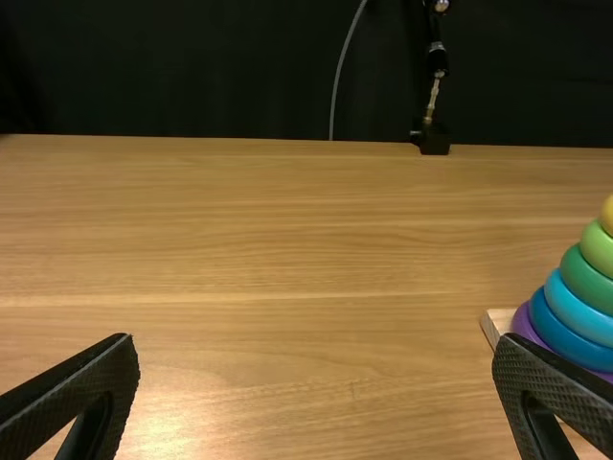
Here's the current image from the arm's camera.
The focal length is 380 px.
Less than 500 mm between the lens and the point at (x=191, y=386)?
Yes

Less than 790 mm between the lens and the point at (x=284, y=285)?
Yes

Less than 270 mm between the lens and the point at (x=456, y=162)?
No

